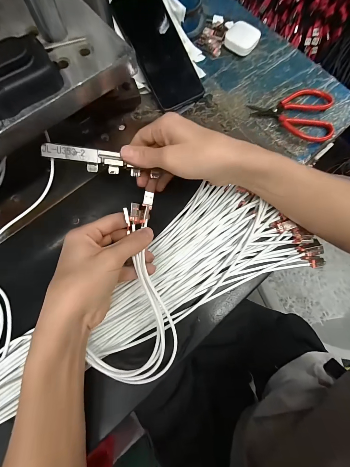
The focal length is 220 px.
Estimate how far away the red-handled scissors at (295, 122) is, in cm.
33.2
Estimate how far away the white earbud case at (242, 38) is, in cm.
36.1
